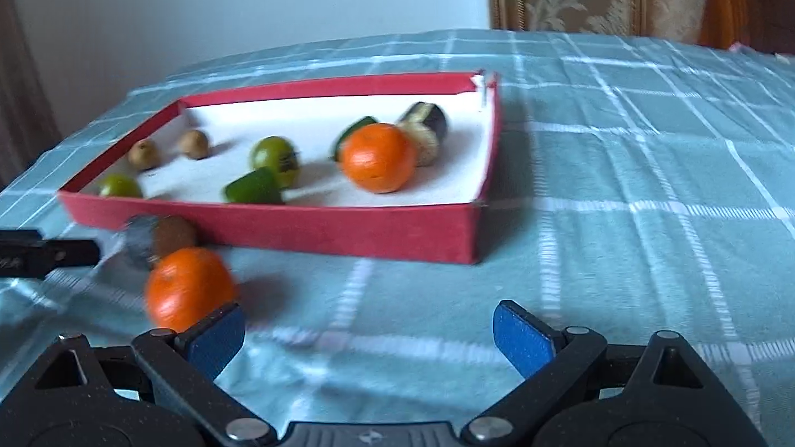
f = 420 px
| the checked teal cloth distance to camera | 21.0 centimetres |
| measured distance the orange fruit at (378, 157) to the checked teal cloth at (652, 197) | 16.9 centimetres |
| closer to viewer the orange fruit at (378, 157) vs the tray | the tray |
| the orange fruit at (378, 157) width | 4.3 centimetres |
